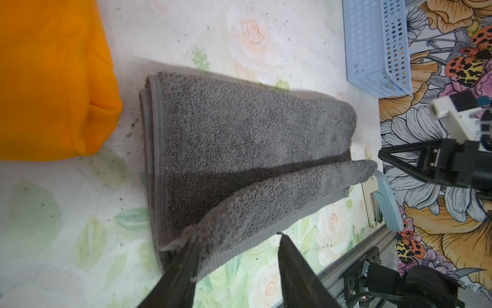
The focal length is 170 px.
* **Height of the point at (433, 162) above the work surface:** 6 inches
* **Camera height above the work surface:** 7 inches
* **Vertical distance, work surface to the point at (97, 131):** 1 inch
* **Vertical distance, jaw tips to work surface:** 4 inches
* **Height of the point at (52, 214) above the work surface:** 0 inches
